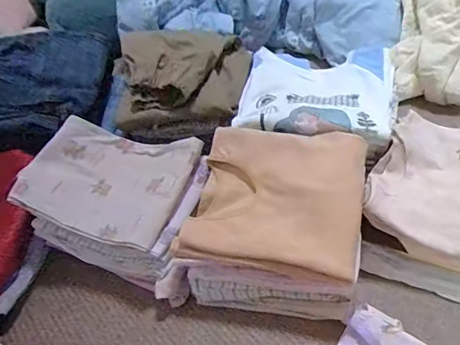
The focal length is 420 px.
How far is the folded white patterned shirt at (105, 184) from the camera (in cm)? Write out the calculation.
Endpoints: (39, 151), (177, 207)
True size ≈ 22.1 cm
Apparent size = sqrt((177 - 39)^2 + (207 - 151)^2) = 149 px
Depth = focal length * true size / apparent size = 420 * 22.1 / 149 = 62.3 cm
